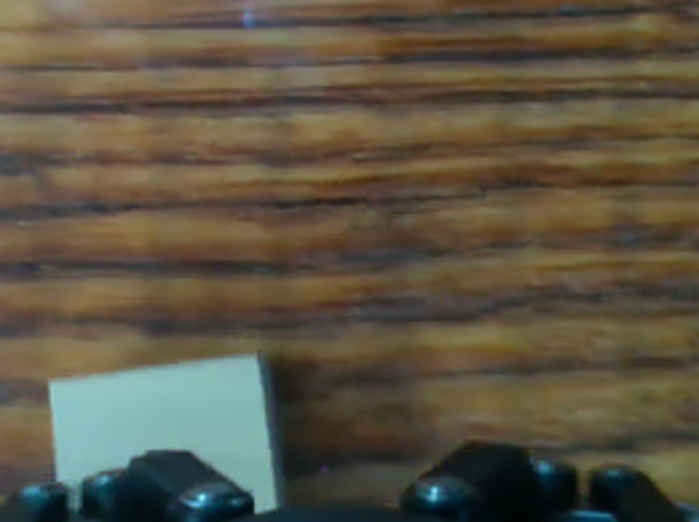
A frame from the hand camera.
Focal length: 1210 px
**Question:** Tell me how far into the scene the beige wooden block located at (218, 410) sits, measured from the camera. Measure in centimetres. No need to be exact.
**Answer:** 35 centimeters from the camera.

